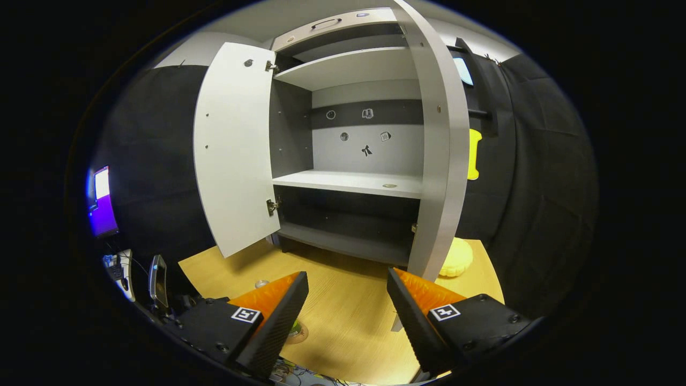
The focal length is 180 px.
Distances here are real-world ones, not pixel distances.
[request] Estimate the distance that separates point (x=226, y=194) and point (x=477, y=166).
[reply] 44.9 in
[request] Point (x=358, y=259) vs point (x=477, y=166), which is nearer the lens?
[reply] point (x=358, y=259)
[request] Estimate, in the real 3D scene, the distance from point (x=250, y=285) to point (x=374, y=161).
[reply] 26.2 in
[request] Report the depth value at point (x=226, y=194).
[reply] 15.2 in
